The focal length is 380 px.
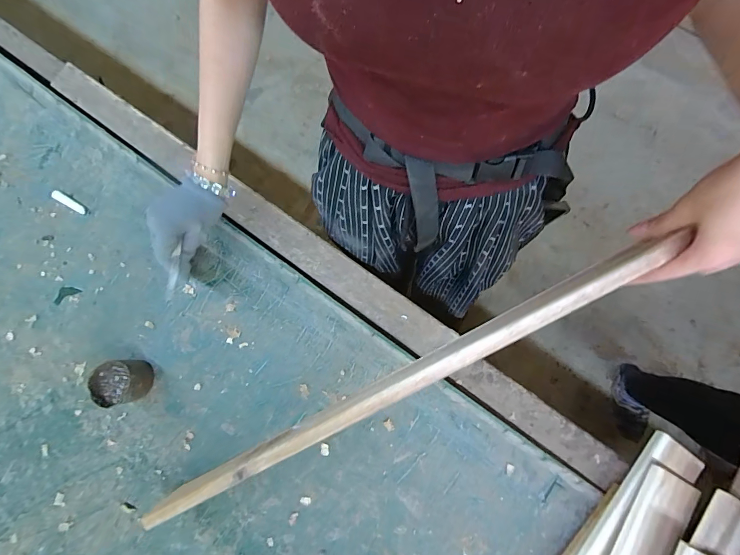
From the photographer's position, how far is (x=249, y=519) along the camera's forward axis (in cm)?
45.6

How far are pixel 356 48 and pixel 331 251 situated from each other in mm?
336

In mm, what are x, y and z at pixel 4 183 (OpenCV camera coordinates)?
(-535, -138, 551)

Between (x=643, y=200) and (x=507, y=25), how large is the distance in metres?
1.43

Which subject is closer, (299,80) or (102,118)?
(102,118)

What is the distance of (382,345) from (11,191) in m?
0.58

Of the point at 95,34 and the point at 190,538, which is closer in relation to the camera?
the point at 190,538

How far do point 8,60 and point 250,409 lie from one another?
64.4 cm

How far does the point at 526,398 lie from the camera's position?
1.594ft

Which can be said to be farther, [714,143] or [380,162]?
[714,143]

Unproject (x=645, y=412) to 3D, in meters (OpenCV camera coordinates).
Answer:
(0.807, 0.394, 1.101)

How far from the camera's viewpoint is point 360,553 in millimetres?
448

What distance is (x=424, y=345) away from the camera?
487 mm

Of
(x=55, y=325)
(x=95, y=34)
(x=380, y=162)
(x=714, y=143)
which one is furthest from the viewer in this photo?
(x=95, y=34)

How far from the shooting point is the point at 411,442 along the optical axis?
0.47 metres

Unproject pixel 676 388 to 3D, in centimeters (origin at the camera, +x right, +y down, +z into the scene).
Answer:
(75.3, 27.3, 92.5)

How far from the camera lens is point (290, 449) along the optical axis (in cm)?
36.4

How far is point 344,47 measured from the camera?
18.8 centimetres

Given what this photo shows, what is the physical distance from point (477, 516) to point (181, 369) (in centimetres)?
41.2

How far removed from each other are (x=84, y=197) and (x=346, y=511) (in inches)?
21.95

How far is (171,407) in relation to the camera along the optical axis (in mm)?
482

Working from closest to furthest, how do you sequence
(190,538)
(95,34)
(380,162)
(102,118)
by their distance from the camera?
(380,162) < (190,538) < (102,118) < (95,34)

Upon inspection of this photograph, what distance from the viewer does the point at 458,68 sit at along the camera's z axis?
181 millimetres
